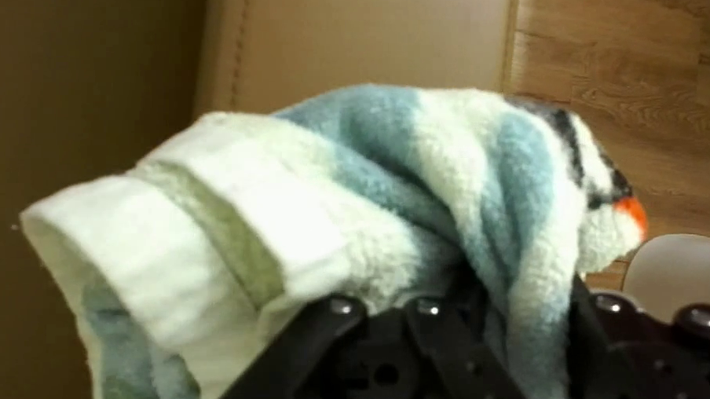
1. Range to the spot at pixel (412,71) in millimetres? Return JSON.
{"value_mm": 195}
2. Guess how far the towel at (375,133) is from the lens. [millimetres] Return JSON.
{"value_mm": 149}
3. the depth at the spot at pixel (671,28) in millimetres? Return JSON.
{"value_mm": 1064}
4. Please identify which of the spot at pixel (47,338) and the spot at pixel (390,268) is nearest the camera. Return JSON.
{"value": "spot at pixel (390,268)"}
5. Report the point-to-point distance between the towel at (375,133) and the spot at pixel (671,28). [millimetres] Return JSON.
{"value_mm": 1137}
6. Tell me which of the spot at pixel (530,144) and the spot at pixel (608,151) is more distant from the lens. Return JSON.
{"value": "spot at pixel (608,151)"}
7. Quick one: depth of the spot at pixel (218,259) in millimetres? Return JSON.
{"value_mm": 142}
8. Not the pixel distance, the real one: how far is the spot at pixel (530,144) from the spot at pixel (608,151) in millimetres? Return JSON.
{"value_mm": 970}
